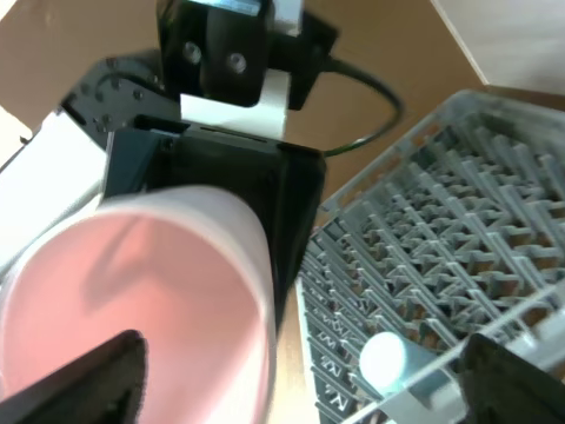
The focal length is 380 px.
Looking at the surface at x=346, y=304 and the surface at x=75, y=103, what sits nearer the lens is the surface at x=75, y=103.
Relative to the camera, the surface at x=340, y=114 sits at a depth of 81.2 cm.
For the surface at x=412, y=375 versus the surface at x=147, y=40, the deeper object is the surface at x=147, y=40.
